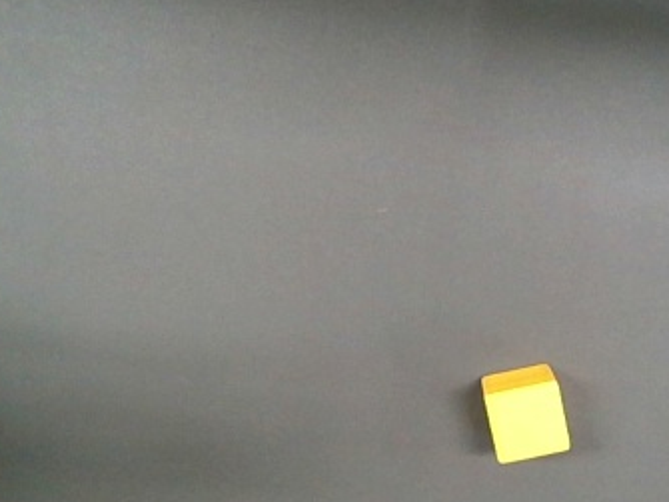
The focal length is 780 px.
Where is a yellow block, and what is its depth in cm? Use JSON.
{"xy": [528, 417], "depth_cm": 51.8}
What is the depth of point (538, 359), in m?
0.564
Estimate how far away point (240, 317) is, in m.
0.562
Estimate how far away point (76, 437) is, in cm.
57.7
